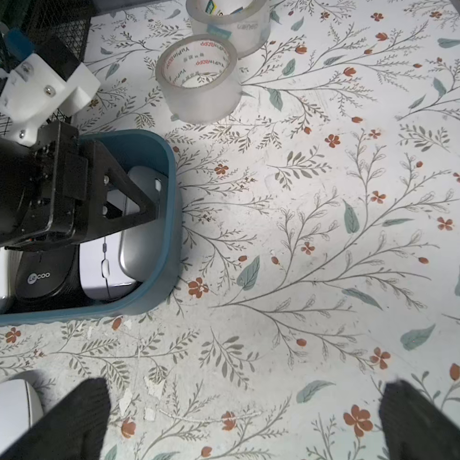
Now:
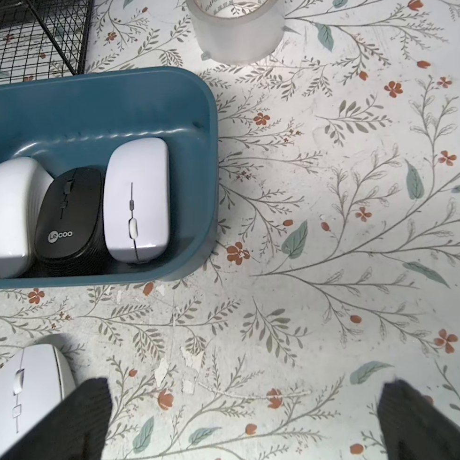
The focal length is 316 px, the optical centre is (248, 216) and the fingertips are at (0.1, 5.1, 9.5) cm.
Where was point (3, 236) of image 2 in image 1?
out of view
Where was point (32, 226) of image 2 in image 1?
[13, 270]
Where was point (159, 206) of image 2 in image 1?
[129, 248]
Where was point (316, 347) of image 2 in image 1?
[266, 370]
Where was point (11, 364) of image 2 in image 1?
out of view
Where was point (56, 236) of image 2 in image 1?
[35, 278]
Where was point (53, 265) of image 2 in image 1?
[30, 305]
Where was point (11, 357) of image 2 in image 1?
out of view
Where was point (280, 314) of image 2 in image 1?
[234, 341]
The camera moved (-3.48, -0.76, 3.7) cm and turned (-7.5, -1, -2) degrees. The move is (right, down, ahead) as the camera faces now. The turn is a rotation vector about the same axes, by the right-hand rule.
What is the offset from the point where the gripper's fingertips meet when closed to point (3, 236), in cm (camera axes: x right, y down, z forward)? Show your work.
In image 1: out of view, so can't triangulate
Depth ~ 26.5 cm
Right of the camera = (x - centre x) * depth / focal length = (3 - 248) * 26.5 / 316 = -20.5 cm
Down from the camera = (y - centre y) * depth / focal length = (236 - 216) * 26.5 / 316 = 1.7 cm
From the fingertips = (right, down, depth) - fingertips = (-20.5, 1.7, 26.5) - (0.1, 5.1, 9.5) = (-20.6, -3.4, 17.0) cm
Would closing now pinch that exact spot? no
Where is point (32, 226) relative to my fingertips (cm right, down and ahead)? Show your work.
In image 1: (13, 270)
Lens distortion: small
Corrected for the turn = (13, 270) rotated by (7.5, 1, 2) degrees = (23, 220)
Parallax in x = 23 - 32 = -9 px, too small to triangulate
Depth ~ 27.4 cm
Right of the camera = (x - centre x) * depth / focal length = (32 - 248) * 27.4 / 316 = -18.7 cm
Down from the camera = (y - centre y) * depth / focal length = (226 - 216) * 27.4 / 316 = 0.9 cm
From the fingertips = (right, down, depth) - fingertips = (-18.7, 0.9, 27.4) - (0.1, 5.1, 9.5) = (-18.8, -4.2, 17.9) cm
Would closing now pinch that exact spot? no
